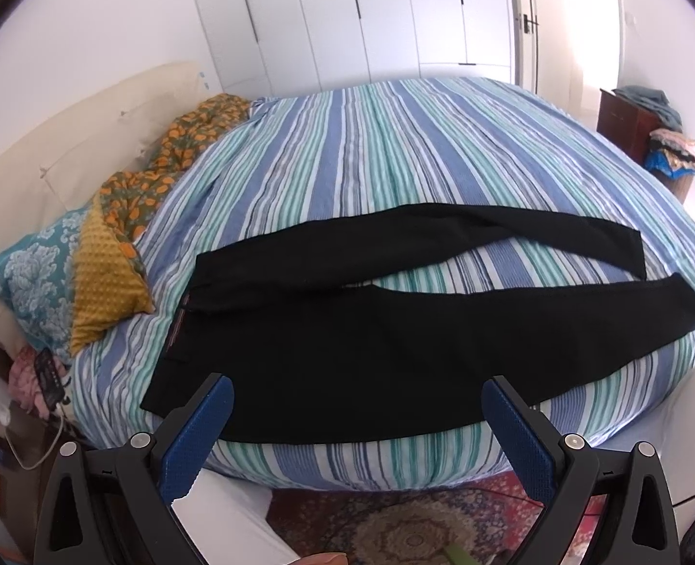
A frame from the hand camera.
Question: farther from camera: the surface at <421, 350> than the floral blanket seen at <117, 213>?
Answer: nope

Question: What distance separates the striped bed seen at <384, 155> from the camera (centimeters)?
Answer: That's 74.2 centimeters.

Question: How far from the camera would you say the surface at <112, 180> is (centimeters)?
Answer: Its depth is about 60.5 centimeters.

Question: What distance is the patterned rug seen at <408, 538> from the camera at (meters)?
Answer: Roughly 0.506 meters.

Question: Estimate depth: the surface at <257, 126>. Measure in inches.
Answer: About 44.6 inches from the camera.

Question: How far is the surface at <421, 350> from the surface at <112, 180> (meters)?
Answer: My estimate is 0.871 meters.

